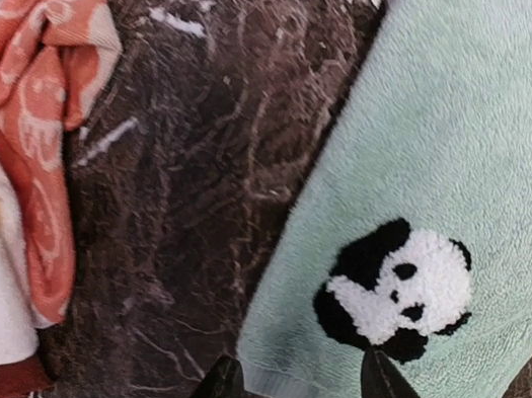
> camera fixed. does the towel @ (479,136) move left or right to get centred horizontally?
Left
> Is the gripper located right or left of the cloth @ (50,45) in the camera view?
Right
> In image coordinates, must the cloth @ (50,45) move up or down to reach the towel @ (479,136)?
Down
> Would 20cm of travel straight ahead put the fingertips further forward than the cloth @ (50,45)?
Yes
